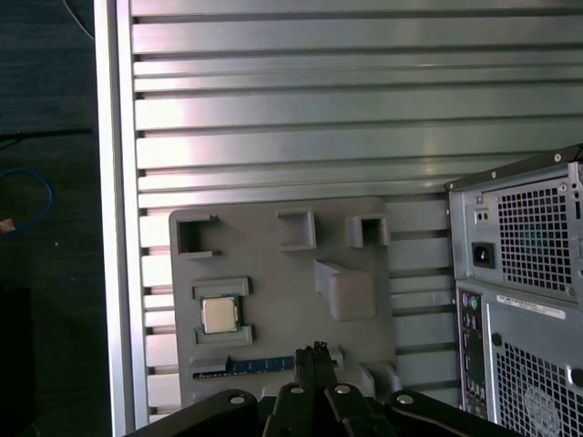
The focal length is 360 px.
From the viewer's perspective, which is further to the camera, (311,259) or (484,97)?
(484,97)

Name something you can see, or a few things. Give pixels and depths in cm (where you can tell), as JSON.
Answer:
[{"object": "memory stick", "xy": [260, 365], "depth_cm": 34.2}, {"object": "cpu", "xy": [220, 315], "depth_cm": 34.0}, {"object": "grey tray", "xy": [274, 247]}]

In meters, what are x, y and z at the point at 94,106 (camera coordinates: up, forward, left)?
(0.391, 1.196, 0.662)

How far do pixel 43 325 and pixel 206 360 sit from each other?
43.25 inches

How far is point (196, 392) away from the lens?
1.145ft

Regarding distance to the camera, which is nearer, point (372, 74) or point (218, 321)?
point (218, 321)

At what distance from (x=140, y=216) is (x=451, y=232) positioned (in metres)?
0.322

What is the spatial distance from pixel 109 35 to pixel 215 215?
21.4 centimetres

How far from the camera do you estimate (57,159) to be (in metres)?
1.183

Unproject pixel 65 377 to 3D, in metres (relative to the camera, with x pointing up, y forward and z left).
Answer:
(-0.497, 1.144, 0.729)

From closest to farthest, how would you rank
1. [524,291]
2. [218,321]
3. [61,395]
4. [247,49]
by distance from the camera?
[524,291] < [218,321] < [247,49] < [61,395]

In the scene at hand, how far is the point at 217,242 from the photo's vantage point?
356mm

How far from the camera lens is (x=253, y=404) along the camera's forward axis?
0.347 feet

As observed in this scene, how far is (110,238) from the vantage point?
1.168ft

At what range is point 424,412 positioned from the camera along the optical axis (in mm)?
101

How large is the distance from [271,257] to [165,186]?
129 mm

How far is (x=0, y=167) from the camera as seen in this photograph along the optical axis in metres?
1.172

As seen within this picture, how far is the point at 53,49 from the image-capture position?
3.938 ft
